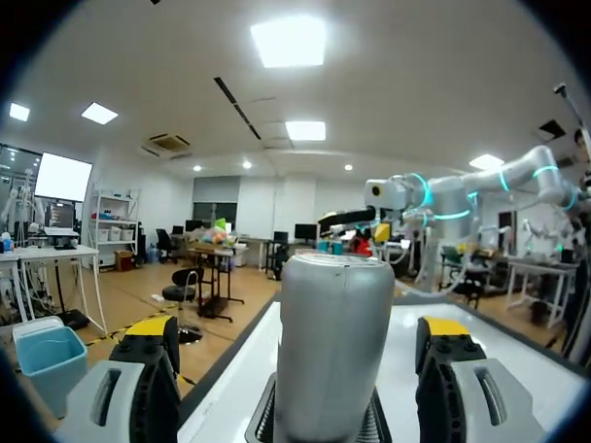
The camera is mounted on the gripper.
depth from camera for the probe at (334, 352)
6.1 centimetres.

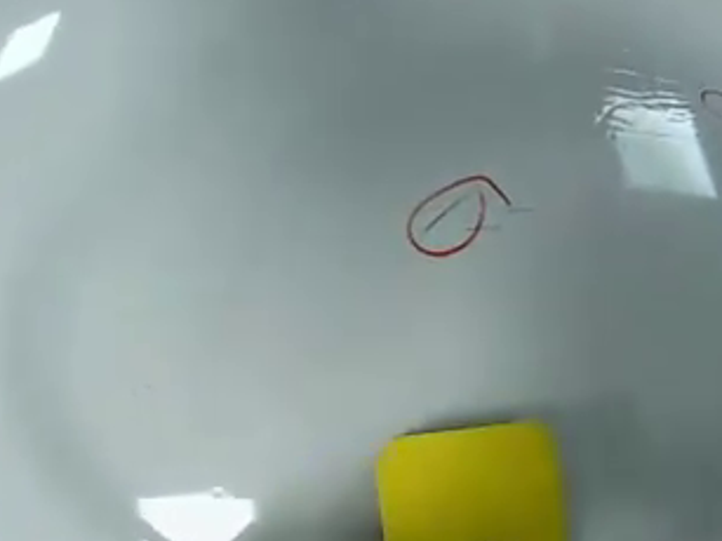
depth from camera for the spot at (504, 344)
15.5 centimetres.

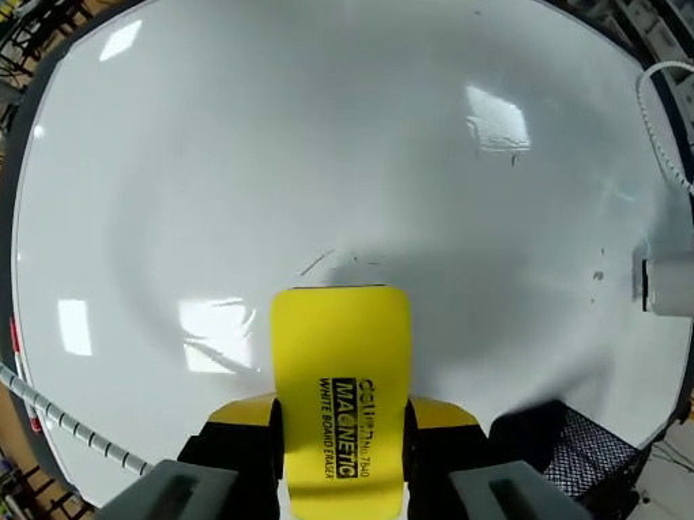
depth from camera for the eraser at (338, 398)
8.9 centimetres.

